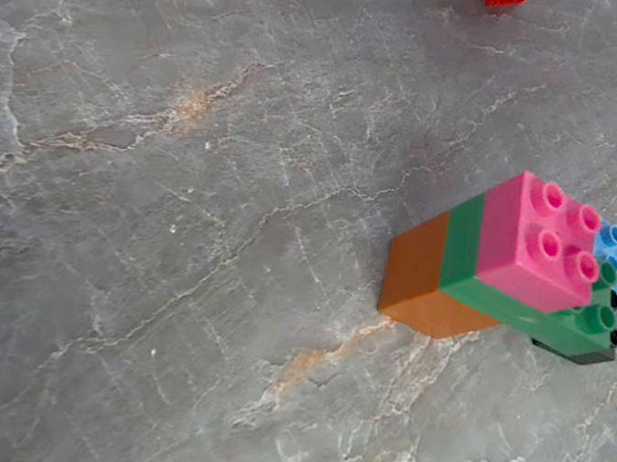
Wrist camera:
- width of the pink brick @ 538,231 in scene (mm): 42
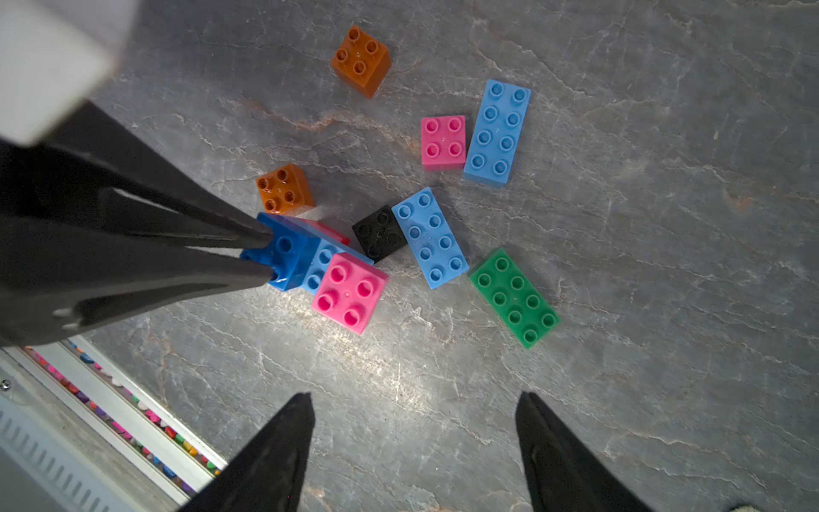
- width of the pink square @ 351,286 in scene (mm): 31
